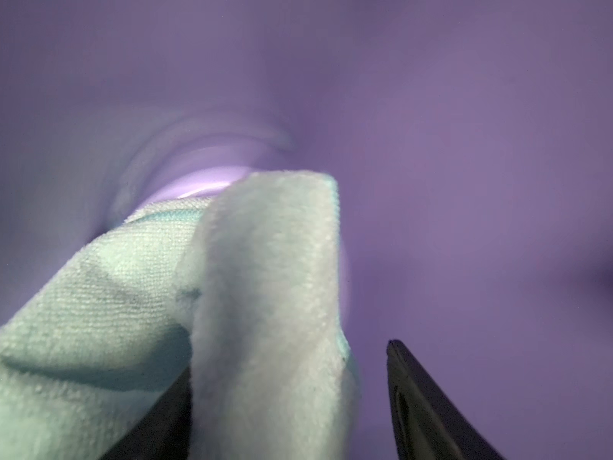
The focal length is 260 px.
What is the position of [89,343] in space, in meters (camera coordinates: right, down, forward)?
(-0.079, 0.038, 0.091)

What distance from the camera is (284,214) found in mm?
82

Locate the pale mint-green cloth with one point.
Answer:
[261, 279]

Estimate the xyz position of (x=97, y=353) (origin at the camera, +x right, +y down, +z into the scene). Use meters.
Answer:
(-0.075, 0.041, 0.091)

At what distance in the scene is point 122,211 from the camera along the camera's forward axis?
5.22 inches

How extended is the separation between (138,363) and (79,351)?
1.9 cm

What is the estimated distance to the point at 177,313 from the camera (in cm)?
10.6

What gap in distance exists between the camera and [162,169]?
136mm

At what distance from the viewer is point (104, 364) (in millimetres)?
90

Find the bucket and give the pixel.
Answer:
(493,159)

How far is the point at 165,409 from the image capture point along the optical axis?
0.066 metres

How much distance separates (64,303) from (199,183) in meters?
0.080

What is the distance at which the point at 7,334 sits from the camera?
0.083 m

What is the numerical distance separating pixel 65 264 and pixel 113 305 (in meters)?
0.029

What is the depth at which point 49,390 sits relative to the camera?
0.237ft

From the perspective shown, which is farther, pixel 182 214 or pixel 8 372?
pixel 182 214

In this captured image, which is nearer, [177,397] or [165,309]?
[177,397]

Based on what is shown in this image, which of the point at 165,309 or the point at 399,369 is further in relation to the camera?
the point at 165,309

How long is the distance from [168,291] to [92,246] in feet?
0.131
